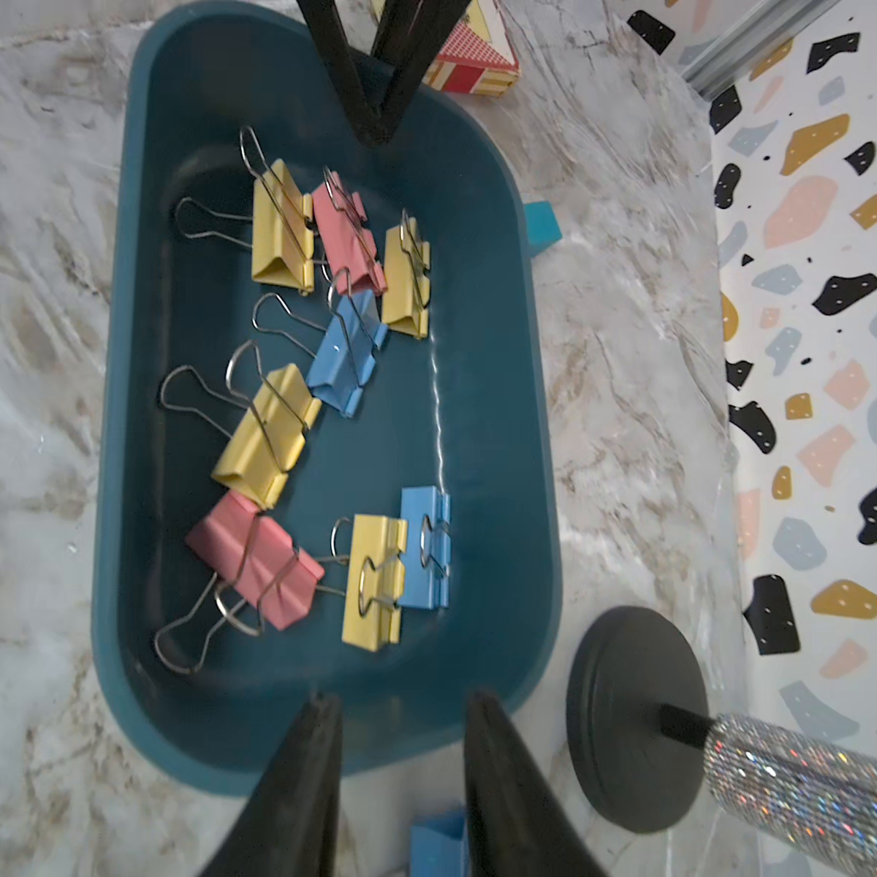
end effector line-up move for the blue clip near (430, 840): 1.0 centimeters right, 14.9 centimeters down
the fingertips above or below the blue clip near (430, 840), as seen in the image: above
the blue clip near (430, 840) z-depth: 20.9 centimeters
